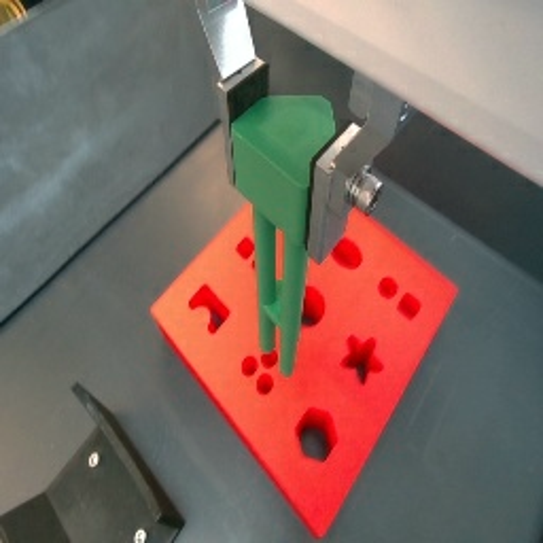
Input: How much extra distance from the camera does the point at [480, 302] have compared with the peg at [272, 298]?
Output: That's about 18.9 cm.
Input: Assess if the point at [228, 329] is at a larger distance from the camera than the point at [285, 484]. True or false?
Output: true
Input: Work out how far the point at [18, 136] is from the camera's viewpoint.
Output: Roughly 40.0 cm.
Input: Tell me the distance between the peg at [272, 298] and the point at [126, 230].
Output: The distance is about 32.2 cm.
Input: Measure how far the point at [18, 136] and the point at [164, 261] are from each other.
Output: Roughly 20.8 cm in a straight line.
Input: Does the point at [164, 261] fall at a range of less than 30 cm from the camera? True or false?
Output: false
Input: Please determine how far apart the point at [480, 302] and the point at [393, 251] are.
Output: Roughly 12.4 cm.
